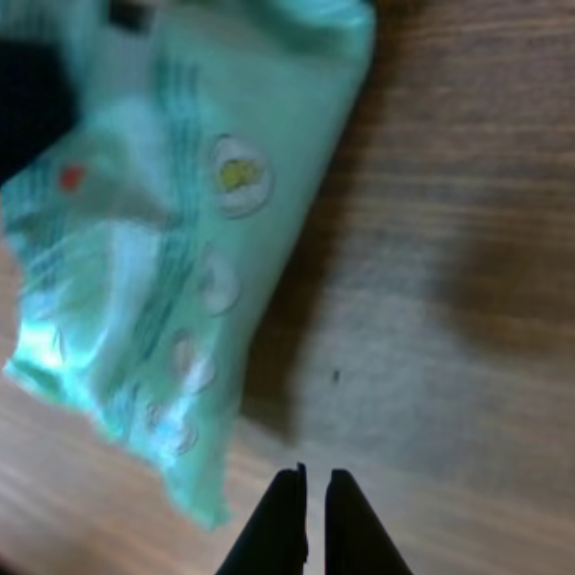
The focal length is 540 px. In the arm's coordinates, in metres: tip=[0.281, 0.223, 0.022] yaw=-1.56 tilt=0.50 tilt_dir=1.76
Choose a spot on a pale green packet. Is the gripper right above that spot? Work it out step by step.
Pale green packet: pixel (156, 209)
Going straight down, the gripper lands at: (388, 385)
Gap right in the image ≈ -0.037 m
Gap up in the image ≈ 0.043 m
Image right, in the arm's axes = (cos(yaw), sin(yaw)) = (cos(-1.56), sin(-1.56)) = (0.011, -1.000)
Image up, in the arm's axes = (-sin(yaw), cos(yaw)) = (1.000, 0.011)
Move = gap right · image right + gap up · image up = -0.037 · (0.011, -1.000) + 0.043 · (1.000, 0.011) = (0.043, 0.037) m
Goal = tip + move = (0.281, 0.223) + (0.043, 0.037) = (0.324, 0.260) m
Distance to move = √(0.043² + 0.037²) = 0.057 m
Lined up (within 0.02 m)? 0.057 ≥ 0.02, so no
